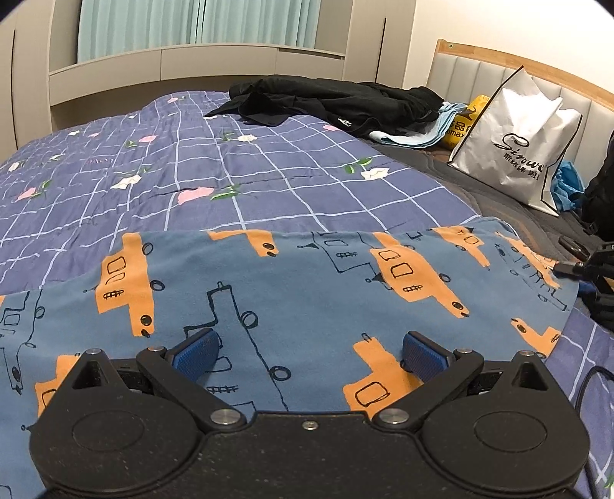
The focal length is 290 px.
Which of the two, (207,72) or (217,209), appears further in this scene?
(207,72)

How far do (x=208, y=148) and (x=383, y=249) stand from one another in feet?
1.124

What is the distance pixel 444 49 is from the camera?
3.921 ft

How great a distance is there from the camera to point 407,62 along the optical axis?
167.5cm

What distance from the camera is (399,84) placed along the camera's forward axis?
1789 millimetres

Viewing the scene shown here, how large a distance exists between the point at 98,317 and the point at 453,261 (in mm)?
265

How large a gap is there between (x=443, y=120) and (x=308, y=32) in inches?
63.86

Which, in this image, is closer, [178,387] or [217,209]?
[178,387]

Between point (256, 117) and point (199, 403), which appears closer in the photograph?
point (199, 403)

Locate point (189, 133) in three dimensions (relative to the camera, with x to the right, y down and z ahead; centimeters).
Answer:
(-23.5, -25.6, 48.3)

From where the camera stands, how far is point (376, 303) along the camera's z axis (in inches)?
7.14

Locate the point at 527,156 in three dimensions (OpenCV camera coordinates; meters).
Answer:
(0.503, -0.253, 0.493)

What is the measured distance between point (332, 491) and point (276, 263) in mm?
152

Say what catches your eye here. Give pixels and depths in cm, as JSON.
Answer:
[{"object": "blue checked flowered quilt", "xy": [238, 161], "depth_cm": 38.0}]

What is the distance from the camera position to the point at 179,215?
0.809 ft

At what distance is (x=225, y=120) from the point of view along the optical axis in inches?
23.87

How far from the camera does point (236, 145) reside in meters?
0.454

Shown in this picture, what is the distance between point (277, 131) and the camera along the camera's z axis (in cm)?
55.5
